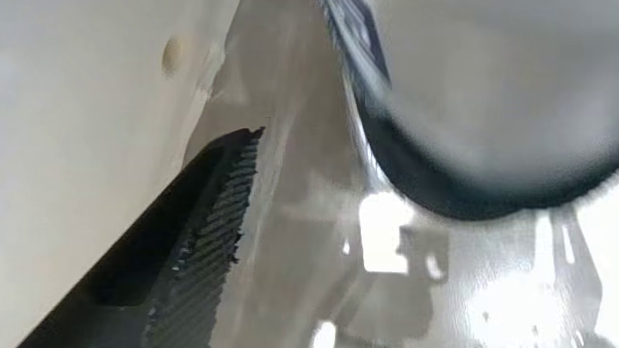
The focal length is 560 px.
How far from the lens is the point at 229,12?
291 mm

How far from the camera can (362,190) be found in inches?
10.61

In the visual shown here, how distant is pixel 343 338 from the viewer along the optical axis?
258 millimetres

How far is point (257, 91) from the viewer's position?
0.289m

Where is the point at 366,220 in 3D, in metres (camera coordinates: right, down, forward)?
(0.028, 0.022, 0.266)

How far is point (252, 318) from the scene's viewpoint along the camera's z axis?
267 mm

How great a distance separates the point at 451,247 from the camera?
0.845 feet

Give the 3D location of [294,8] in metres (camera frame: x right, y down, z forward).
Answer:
(-0.006, -0.085, 0.292)

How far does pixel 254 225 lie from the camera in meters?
0.278

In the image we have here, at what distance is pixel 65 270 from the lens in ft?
0.840

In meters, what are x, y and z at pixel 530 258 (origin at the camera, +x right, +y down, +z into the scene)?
(0.104, 0.040, 0.250)

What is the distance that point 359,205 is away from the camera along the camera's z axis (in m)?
0.268

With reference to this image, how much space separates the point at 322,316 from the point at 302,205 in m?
0.053

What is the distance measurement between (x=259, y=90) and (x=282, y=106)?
1.5cm
